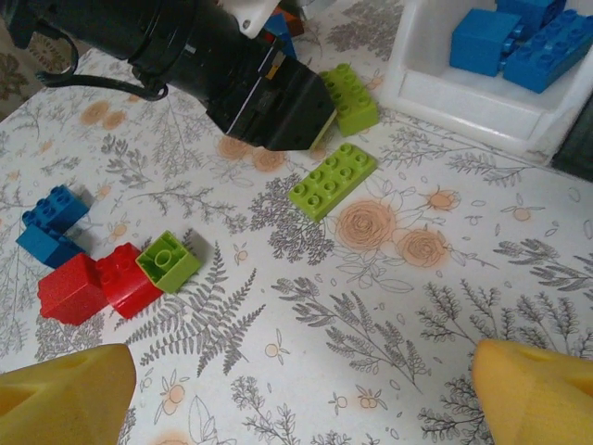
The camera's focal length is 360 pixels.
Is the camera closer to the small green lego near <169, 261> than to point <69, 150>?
yes
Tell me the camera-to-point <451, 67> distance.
11.8 inches
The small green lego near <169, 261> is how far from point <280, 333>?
3.7 inches
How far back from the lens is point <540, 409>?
2.7 inches
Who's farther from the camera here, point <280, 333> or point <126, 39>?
point <280, 333>
